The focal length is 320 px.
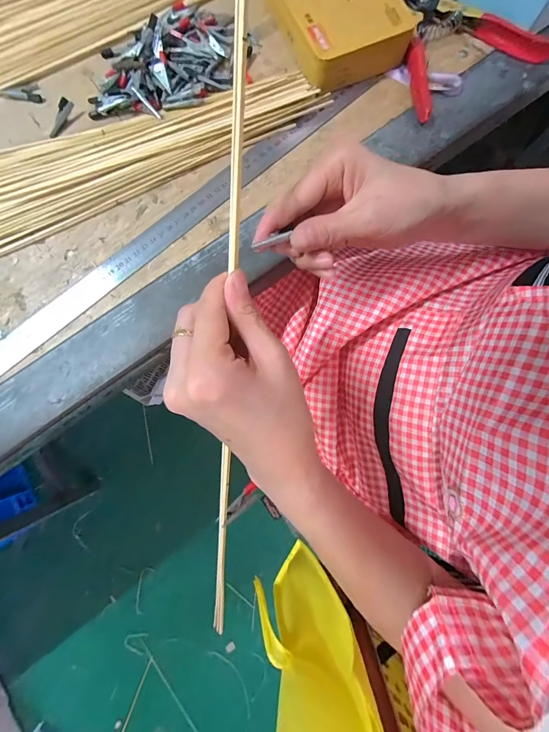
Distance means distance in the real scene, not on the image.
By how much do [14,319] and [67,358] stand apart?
0.221 ft

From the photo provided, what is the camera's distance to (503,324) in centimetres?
22.4

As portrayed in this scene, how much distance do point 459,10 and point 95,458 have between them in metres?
1.146

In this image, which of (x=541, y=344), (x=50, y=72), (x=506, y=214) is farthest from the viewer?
(x=50, y=72)

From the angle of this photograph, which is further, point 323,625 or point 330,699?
point 323,625

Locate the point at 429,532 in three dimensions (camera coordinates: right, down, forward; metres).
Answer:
(0.146, 0.149, 0.332)

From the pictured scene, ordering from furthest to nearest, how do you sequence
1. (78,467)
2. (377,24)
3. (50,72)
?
(78,467) > (50,72) > (377,24)

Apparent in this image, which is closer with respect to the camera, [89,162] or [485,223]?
[485,223]

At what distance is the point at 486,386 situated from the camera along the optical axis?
0.722ft

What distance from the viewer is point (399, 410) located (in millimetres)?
306

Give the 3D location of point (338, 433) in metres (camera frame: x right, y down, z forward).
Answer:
(0.072, 0.069, 0.380)

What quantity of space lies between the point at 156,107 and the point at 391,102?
24.4 centimetres

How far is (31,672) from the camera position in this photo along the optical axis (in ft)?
3.065

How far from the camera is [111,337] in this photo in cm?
29.1

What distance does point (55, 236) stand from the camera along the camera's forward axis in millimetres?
300

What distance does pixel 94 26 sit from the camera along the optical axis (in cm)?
30.5

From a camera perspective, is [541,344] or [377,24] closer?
[541,344]

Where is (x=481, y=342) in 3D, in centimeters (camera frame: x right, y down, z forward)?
(15.3, -2.1, 24.0)

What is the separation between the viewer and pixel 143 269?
29.7 cm

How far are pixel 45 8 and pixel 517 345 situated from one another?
566 millimetres

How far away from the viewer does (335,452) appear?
0.367 meters

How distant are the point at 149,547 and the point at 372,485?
2.598 ft

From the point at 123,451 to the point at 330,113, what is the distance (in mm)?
997
